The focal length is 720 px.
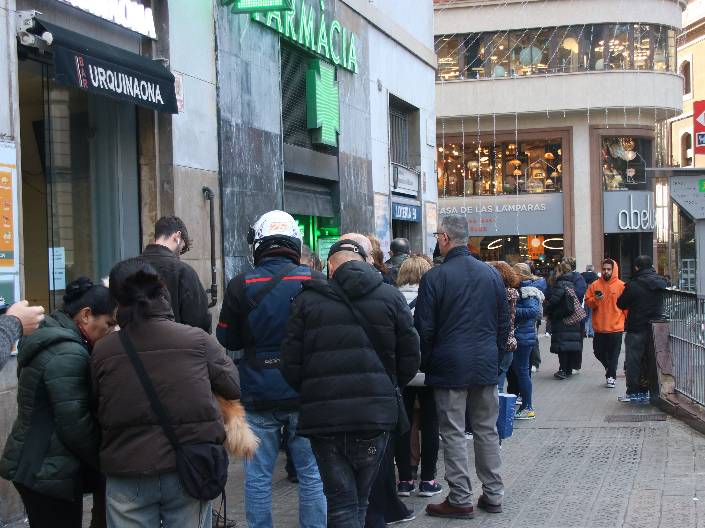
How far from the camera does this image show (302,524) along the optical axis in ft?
13.8

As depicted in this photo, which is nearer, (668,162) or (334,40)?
(334,40)

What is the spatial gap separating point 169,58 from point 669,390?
6.84 meters

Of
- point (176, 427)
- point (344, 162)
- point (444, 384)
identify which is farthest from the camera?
point (344, 162)

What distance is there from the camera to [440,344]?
16.7 ft

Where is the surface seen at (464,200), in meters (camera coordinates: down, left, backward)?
(-2.57, -4.52, -29.09)

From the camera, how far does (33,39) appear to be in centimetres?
572

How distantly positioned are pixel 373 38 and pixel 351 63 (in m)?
1.47

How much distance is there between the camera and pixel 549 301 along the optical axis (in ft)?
36.0

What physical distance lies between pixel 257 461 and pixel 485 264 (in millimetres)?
2205

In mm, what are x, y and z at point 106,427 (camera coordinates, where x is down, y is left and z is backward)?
(662, 997, -2943)

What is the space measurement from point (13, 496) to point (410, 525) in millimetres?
2862

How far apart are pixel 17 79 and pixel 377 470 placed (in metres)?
4.11

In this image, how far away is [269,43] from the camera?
9.62 meters

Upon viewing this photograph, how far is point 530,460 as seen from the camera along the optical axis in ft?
21.5

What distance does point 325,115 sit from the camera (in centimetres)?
1103

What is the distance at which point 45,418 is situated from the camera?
308 centimetres

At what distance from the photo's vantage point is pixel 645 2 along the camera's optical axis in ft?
89.6

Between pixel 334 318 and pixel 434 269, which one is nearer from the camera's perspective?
pixel 334 318

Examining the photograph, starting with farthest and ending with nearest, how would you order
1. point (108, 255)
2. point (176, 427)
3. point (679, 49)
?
point (679, 49) → point (108, 255) → point (176, 427)

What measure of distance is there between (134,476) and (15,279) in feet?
10.1

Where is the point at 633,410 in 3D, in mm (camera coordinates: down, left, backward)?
(1780, -3417, -8718)

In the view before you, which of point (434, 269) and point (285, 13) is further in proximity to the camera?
point (285, 13)
